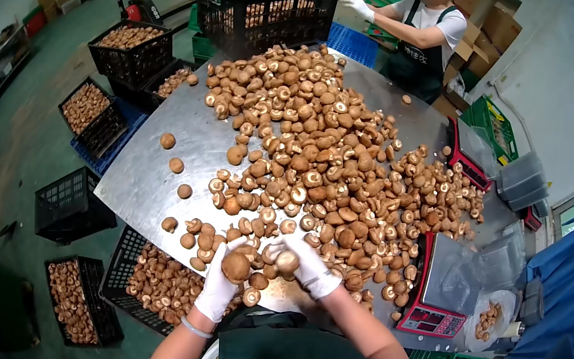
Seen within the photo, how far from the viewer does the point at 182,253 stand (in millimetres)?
515

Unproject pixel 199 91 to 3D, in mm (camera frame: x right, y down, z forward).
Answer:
(-313, -313, 730)

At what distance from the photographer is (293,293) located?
1.742 feet

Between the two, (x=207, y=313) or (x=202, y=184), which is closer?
(x=207, y=313)

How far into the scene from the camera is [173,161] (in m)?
0.593

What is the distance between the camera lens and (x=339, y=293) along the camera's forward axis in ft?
1.272

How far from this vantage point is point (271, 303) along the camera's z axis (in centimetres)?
51.7

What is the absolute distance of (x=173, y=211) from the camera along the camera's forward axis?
56.9 centimetres

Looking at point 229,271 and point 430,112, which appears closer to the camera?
point 229,271

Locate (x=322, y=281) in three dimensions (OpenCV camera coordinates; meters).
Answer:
(0.067, 0.193, 0.397)

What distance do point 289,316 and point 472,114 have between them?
79.84 inches

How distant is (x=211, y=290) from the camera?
369 millimetres

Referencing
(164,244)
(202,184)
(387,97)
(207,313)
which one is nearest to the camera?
(207,313)

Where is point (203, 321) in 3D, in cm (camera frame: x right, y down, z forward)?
(-15.5, 26.7, 34.4)

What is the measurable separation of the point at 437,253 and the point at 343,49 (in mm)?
2460

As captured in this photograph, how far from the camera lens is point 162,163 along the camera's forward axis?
24.08 inches

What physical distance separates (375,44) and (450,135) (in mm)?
2439

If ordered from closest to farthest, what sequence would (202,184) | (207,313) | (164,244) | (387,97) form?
(207,313)
(164,244)
(202,184)
(387,97)

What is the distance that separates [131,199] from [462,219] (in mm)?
1240

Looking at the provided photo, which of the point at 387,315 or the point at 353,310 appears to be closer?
the point at 353,310

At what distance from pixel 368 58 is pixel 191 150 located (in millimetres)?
2549

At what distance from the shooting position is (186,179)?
609 mm

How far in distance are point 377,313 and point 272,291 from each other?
33.4 centimetres
